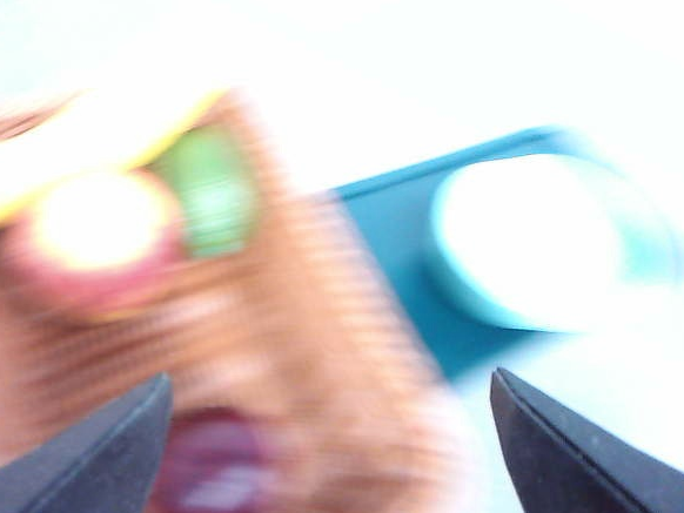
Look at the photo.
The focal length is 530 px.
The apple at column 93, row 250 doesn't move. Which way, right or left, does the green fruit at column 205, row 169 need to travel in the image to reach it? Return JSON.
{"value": "left"}
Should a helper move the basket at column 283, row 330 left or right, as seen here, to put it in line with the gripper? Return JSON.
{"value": "right"}
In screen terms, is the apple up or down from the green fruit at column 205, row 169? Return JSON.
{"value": "down"}
